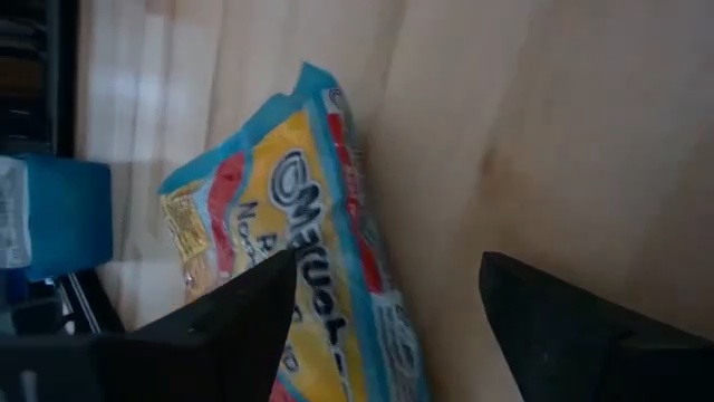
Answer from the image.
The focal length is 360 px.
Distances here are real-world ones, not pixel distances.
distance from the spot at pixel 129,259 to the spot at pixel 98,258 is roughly 0.077m
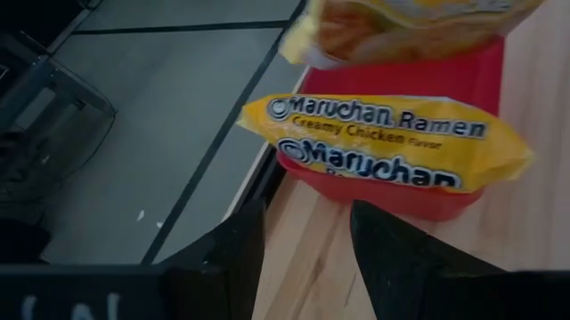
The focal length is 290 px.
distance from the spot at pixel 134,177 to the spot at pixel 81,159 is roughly 0.658m
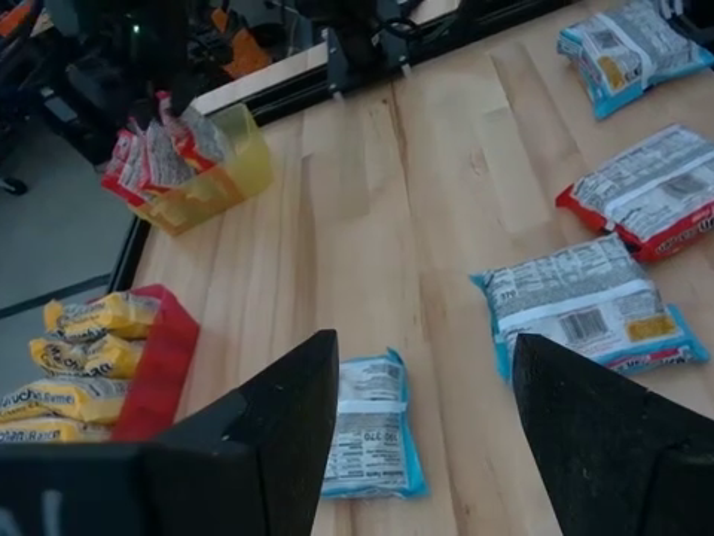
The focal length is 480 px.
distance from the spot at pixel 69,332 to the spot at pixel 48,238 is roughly 2.893m
